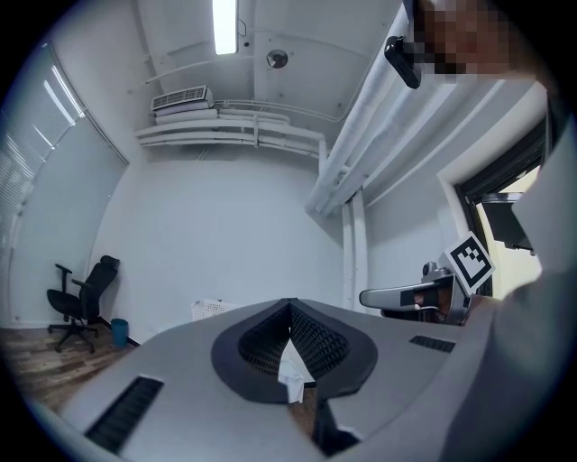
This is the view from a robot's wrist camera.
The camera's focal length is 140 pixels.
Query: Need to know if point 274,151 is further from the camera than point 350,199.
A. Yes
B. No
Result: A.
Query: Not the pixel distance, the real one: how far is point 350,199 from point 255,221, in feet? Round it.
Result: 3 ft
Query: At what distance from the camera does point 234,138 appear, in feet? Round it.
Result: 5 ft
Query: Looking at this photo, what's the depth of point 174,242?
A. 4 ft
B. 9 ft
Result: A.
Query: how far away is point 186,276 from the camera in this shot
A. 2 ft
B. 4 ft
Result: B.
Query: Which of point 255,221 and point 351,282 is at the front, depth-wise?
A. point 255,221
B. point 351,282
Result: B.
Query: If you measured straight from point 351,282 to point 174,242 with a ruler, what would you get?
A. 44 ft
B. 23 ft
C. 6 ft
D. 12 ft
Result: C.
